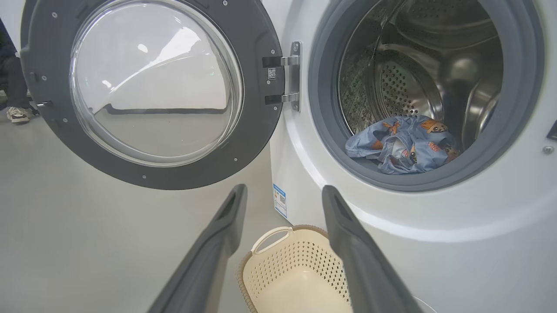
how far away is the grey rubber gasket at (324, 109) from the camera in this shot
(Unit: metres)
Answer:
0.455
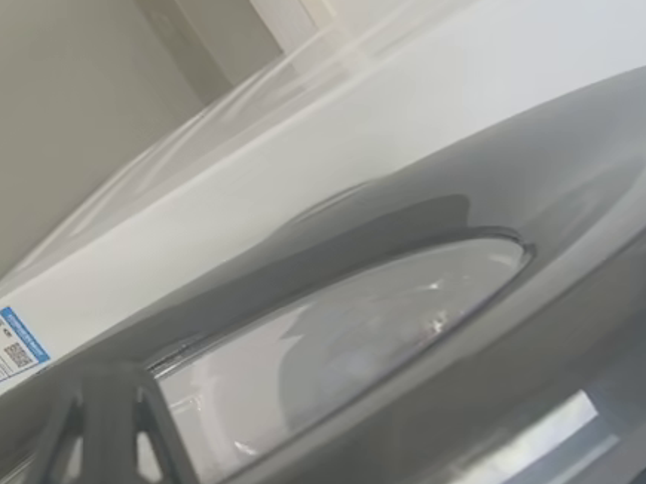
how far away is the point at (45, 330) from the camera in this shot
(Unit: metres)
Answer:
0.646
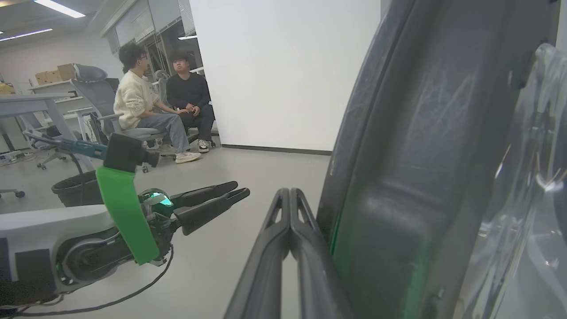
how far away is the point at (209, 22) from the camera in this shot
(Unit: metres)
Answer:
2.189
